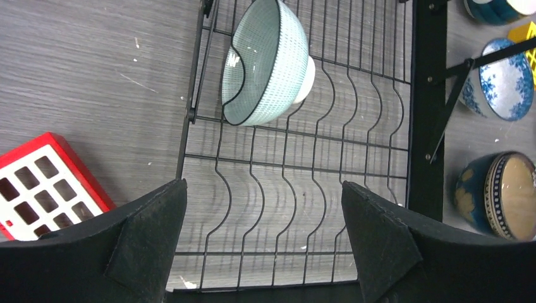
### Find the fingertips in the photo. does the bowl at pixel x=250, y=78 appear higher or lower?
higher

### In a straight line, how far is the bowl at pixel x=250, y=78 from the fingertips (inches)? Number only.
6.0

